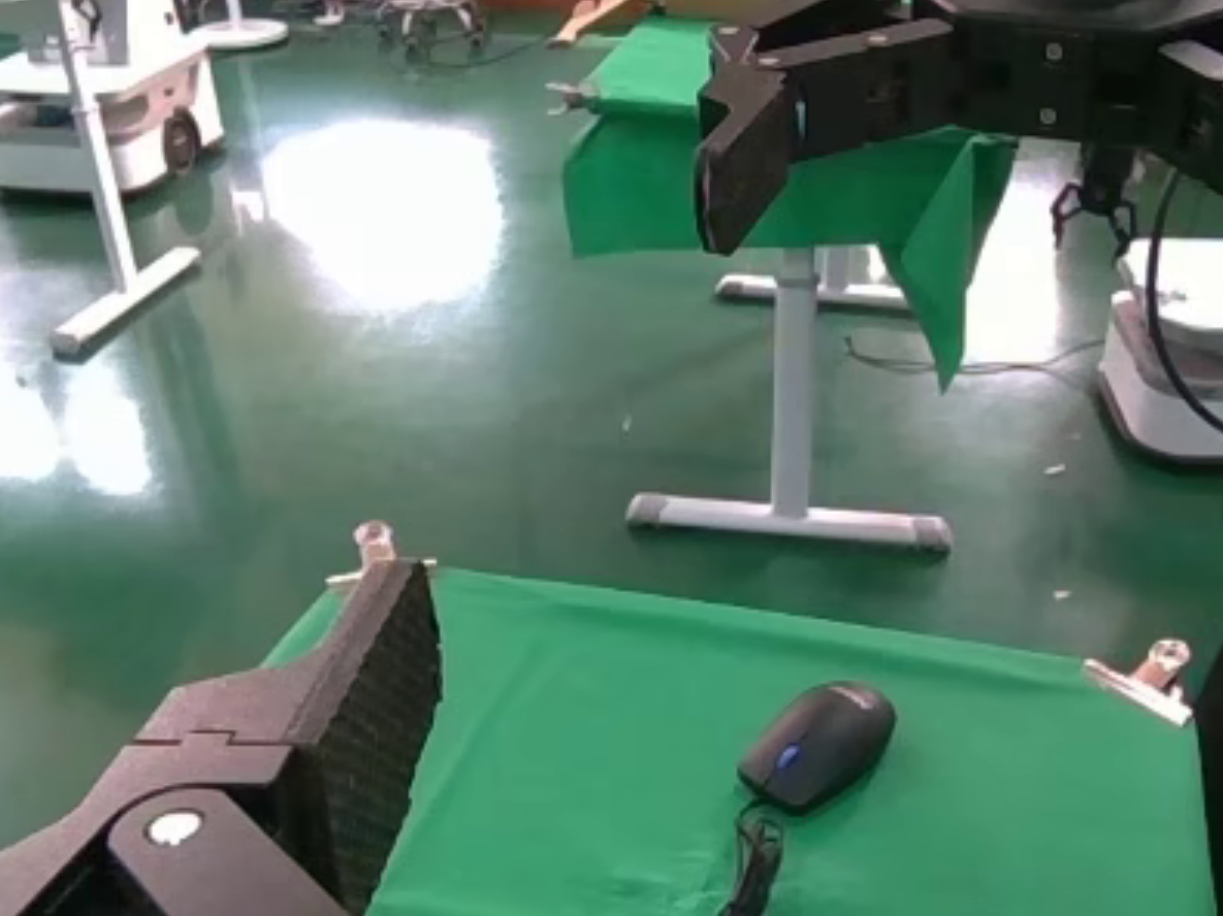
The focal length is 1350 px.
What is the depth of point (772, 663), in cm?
85.2
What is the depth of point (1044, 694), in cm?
83.2
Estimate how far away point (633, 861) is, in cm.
70.8
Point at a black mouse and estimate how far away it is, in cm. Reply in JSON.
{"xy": [825, 738], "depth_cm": 73.8}
